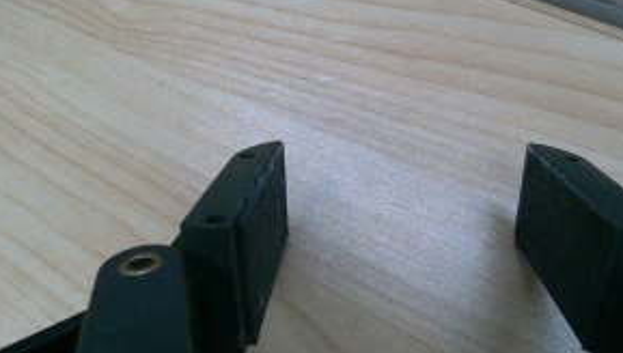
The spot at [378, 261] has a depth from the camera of 10.3 cm.
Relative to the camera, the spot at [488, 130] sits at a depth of 11.6 cm.
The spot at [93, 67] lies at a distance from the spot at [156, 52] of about 1.7 cm.
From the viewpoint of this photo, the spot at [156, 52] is 13.9 cm away.
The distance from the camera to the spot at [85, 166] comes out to 12.3 cm.
